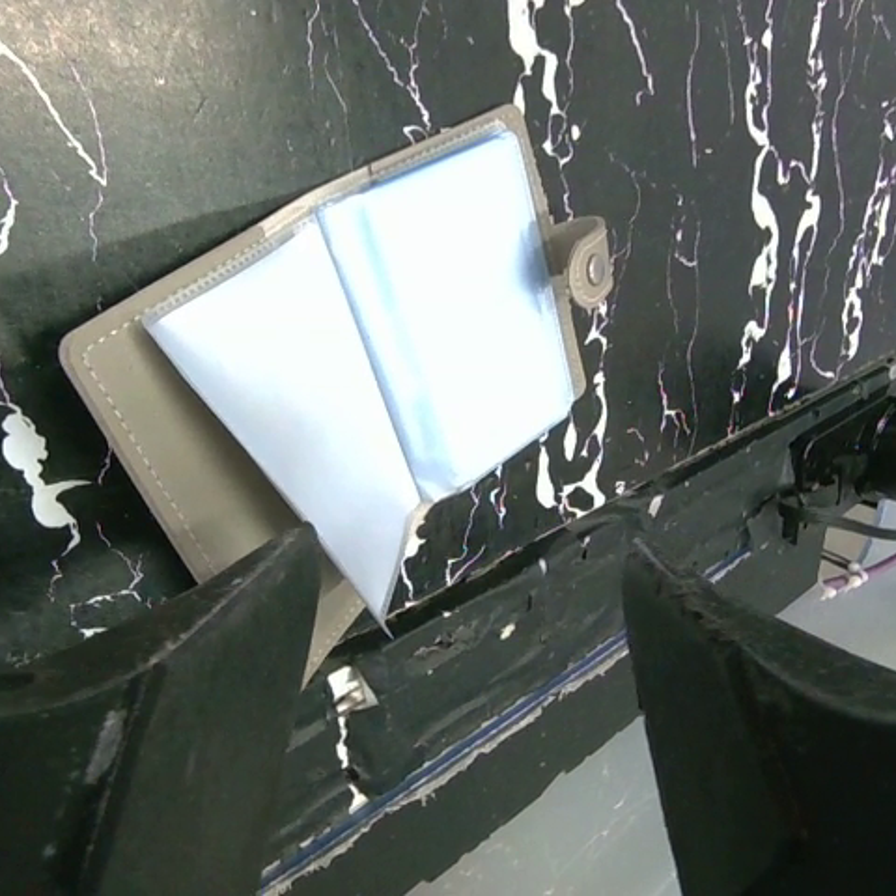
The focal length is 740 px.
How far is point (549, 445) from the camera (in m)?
0.277
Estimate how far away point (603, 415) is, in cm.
29.3
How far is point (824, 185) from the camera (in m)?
0.363
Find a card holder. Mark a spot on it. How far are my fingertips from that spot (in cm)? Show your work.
Where the fingertips would meet: at (466, 546), depth ≈ 14.9 cm
Card holder: at (213, 499), depth ≈ 16.5 cm
Forward = object depth - fingertip depth = 16.5 - 14.9 = 1.6 cm
Right of the fingertips ≈ -5.7 cm
Down from the fingertips ≈ -0.8 cm
Straight-line distance = sqrt(forward^2 + right^2 + down^2) = sqrt(1.6^2 + (-5.7)^2 + (-0.8)^2) = 6.0 cm
